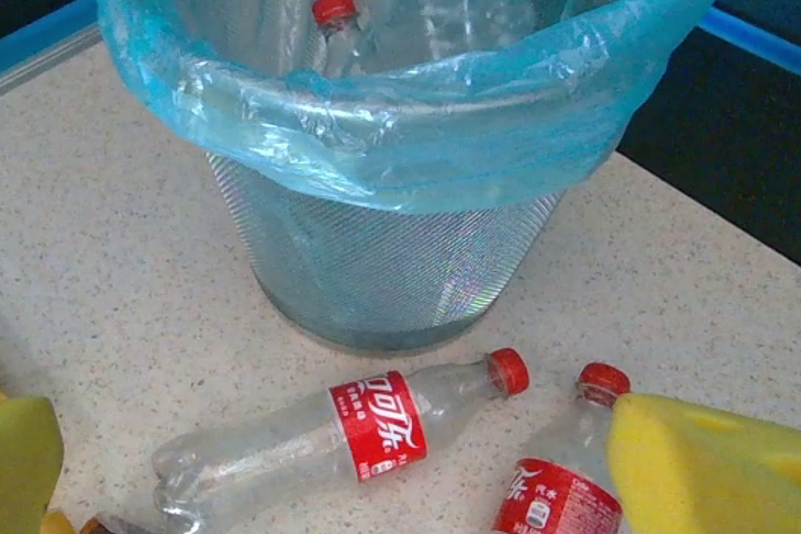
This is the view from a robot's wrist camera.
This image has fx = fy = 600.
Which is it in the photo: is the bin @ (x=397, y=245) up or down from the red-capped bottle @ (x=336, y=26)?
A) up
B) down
B
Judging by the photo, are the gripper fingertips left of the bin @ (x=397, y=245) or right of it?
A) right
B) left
B
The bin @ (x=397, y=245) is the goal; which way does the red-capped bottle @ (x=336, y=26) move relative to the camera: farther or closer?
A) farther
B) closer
B
